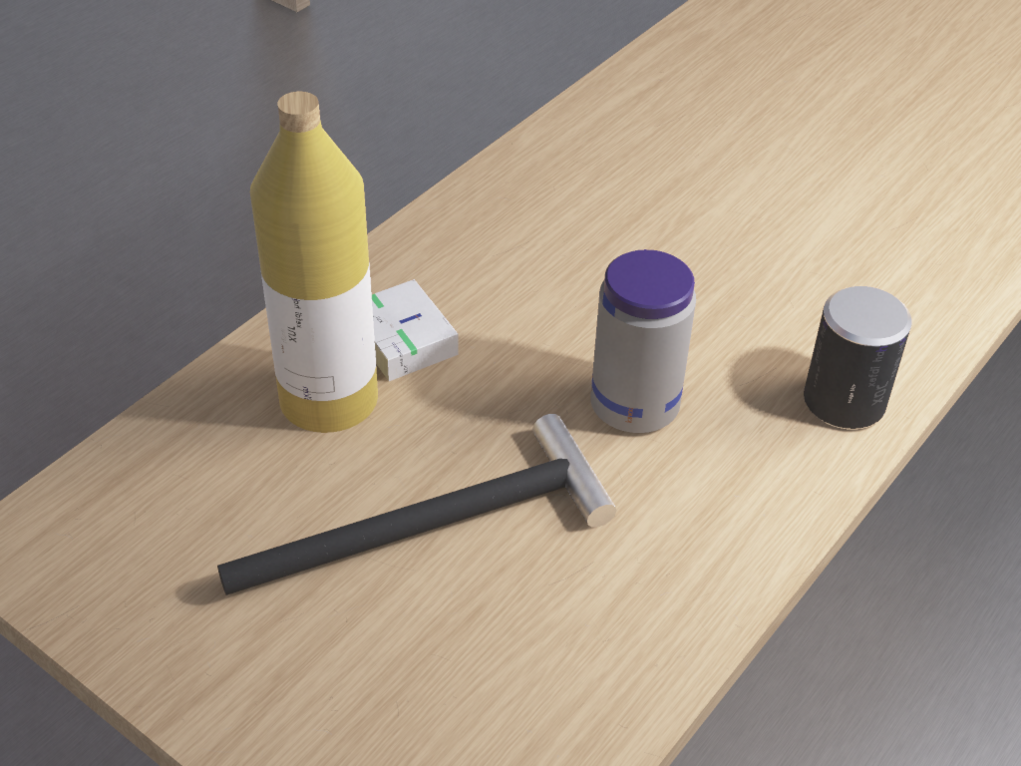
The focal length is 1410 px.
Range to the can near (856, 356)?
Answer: 1.18 meters.
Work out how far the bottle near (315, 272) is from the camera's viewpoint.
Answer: 1.10 meters.
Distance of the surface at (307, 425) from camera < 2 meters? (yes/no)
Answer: Yes.
